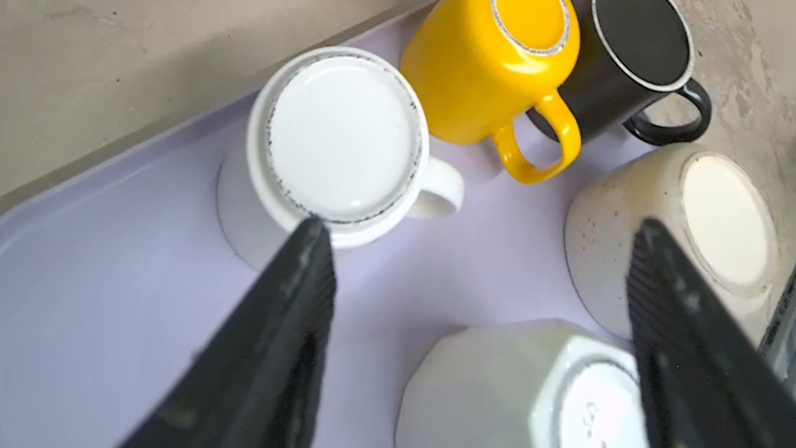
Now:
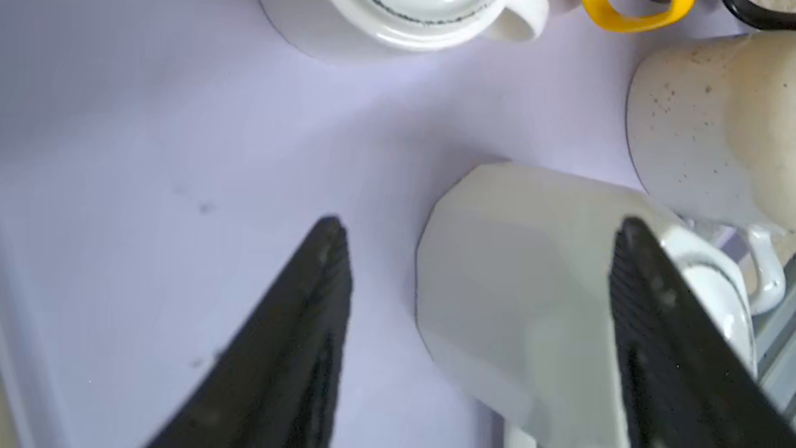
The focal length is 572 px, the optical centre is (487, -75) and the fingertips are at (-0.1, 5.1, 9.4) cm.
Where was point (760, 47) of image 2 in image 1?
[647, 165]
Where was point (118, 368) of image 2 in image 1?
out of view
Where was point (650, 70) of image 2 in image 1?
[577, 208]
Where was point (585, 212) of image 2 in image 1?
[539, 357]
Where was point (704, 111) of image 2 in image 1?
[617, 234]
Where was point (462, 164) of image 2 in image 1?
[424, 341]
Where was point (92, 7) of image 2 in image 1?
[91, 281]
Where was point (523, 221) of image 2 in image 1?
[483, 380]
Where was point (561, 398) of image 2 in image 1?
out of view
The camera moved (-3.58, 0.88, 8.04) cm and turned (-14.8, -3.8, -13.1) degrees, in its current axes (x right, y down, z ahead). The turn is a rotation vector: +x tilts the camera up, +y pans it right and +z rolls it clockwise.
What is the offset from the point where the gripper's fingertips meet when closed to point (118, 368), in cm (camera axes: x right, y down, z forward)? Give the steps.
Same point in image 1: out of view, so can't triangulate
Depth ≈ 18.4 cm
Right of the camera ≈ -11.9 cm
Down from the camera ≈ 13.4 cm
Offset = (right, down, depth) - fingertips = (-11.9, 13.4, 18.4) - (-0.1, 5.1, 9.4) = (-11.8, 8.3, 9.0) cm
Between the fingers? no
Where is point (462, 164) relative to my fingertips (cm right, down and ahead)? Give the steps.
Same point in image 1: (424, 341)
Lens distortion: small, but non-square pixels can throw off triangulation
Depth ≈ 26.0 cm
Right of the camera ≈ -1.2 cm
Down from the camera ≈ 10.2 cm
Offset = (right, down, depth) - fingertips = (-1.2, 10.2, 26.0) - (-0.1, 5.1, 9.4) = (-1.1, 5.1, 16.6) cm
Between the fingers? no
